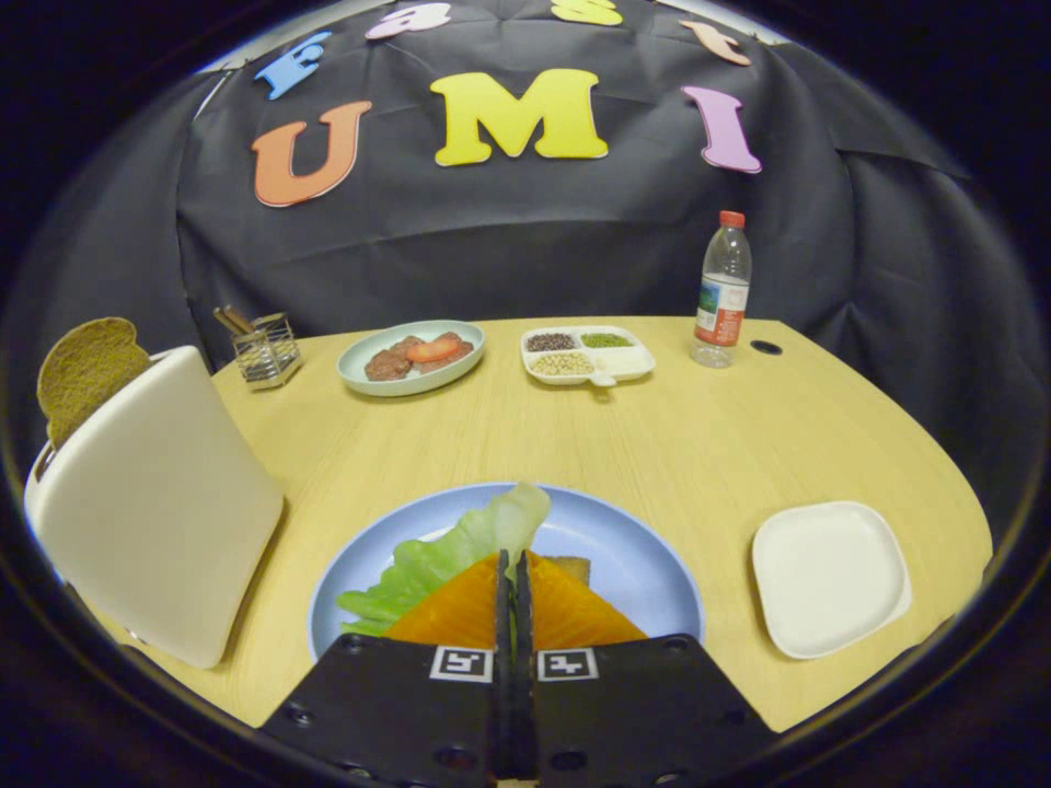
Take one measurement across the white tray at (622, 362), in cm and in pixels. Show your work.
Real span ≈ 16.6 cm
Edges: (521, 355), (651, 355)
Span in the image = 651 - 521 = 130 px
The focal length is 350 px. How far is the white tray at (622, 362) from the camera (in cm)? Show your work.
Depth = focal length × real span / span in the image = 350 × 16.6 / 130 = 44.7 cm
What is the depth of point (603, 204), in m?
0.60
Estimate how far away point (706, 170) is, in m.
0.53
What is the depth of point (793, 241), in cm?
58.9
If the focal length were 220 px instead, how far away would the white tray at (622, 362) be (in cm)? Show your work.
Depth = focal length × real span / span in the image = 220 × 16.6 / 130 = 28.1 cm
